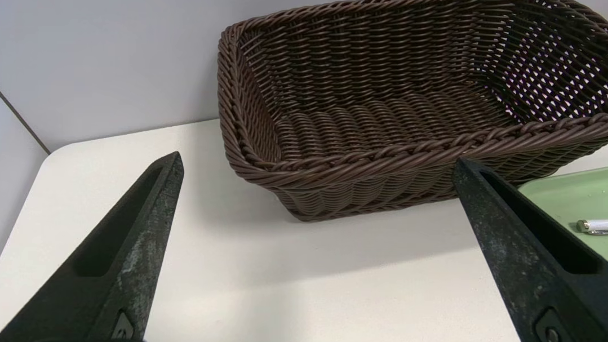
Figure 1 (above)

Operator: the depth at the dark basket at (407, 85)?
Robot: 38.6 cm
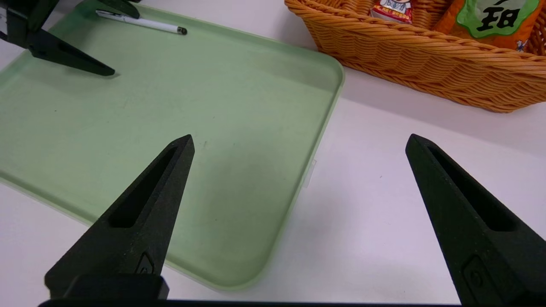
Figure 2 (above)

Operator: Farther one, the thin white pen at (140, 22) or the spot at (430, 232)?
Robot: The thin white pen at (140, 22)
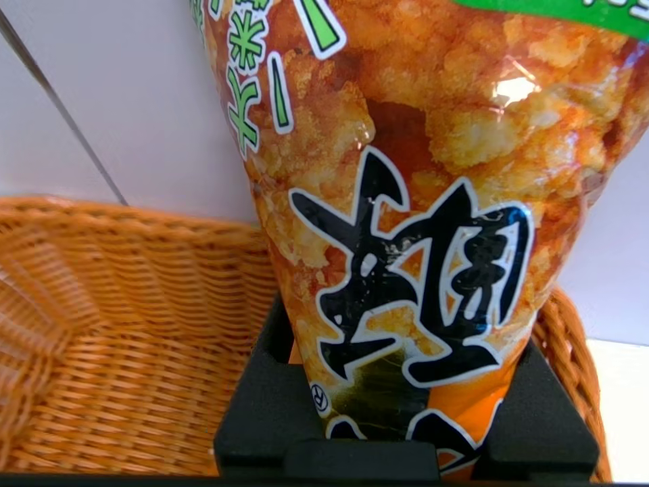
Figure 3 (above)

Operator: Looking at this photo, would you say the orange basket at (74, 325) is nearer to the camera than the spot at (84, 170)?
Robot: No
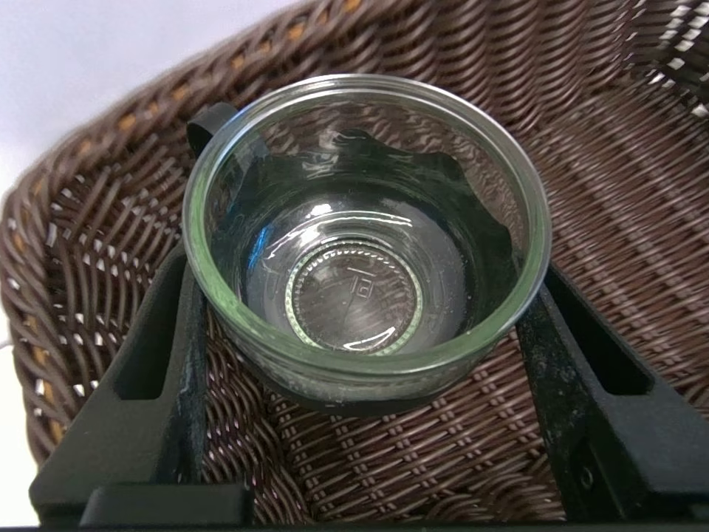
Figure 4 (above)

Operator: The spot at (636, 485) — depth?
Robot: 7.0 cm
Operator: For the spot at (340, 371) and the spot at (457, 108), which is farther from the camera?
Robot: The spot at (457, 108)
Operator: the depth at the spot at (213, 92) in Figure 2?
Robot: 31.6 cm
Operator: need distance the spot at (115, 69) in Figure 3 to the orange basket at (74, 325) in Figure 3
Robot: 16.2 cm
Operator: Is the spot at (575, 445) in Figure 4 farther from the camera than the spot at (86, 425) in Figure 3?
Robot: No
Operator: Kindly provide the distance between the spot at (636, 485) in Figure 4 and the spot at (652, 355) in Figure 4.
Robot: 14.3 cm
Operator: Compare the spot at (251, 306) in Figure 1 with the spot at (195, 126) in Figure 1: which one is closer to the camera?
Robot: The spot at (251, 306) in Figure 1
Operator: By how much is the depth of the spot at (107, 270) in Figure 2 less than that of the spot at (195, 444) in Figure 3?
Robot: 16.8 cm
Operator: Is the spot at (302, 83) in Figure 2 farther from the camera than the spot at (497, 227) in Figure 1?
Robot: Yes
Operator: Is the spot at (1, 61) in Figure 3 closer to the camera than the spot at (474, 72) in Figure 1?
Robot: Yes
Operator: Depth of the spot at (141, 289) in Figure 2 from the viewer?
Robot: 5.5 cm
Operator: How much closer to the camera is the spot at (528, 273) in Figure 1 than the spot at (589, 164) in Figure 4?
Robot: 13.5 cm
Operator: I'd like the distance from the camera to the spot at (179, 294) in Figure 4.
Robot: 10.3 cm
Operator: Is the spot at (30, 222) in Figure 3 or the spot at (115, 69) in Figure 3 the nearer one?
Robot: The spot at (115, 69) in Figure 3
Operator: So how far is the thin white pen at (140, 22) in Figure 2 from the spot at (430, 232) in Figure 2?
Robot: 42.3 cm
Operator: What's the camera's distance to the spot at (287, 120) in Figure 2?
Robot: 29.5 cm
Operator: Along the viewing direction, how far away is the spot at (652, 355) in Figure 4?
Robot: 19.2 cm
